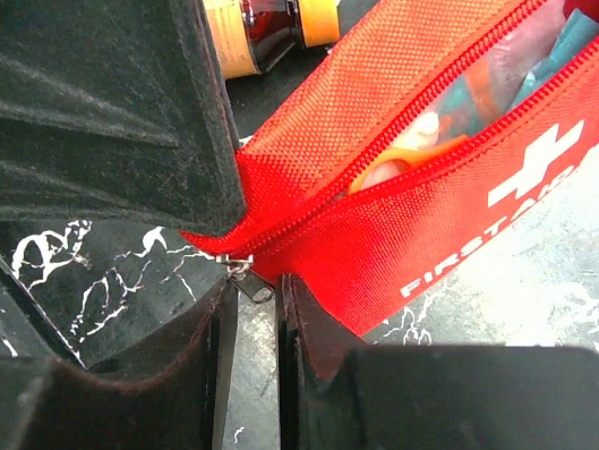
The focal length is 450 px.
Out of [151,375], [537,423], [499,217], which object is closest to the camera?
[537,423]

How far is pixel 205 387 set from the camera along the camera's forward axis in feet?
0.27

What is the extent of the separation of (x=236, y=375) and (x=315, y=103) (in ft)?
0.53

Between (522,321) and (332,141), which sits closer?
(332,141)

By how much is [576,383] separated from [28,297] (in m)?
0.27

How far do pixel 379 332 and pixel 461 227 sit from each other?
77 mm

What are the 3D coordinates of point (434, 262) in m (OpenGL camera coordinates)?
(0.052, -0.014, -0.174)

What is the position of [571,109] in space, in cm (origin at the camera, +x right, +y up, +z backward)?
(8.5, 3.6, -14.3)

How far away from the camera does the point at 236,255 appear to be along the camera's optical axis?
11.9cm

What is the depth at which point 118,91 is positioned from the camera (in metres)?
0.08

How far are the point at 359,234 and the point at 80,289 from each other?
0.17 meters

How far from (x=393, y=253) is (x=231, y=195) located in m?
0.07

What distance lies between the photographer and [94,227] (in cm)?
23.6

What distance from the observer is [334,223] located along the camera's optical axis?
5.04 inches

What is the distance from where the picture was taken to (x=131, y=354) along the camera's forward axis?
78 millimetres

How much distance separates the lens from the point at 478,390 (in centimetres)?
3.2

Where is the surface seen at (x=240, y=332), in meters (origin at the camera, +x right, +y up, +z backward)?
(-0.030, -0.054, -0.224)

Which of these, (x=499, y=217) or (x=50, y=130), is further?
(x=499, y=217)

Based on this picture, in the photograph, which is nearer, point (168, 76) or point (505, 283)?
point (168, 76)

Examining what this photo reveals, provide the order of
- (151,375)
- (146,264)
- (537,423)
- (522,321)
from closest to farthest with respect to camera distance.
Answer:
(537,423)
(151,375)
(522,321)
(146,264)

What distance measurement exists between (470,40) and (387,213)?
0.05m

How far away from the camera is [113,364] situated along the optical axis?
0.226ft

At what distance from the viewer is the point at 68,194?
3.50 inches
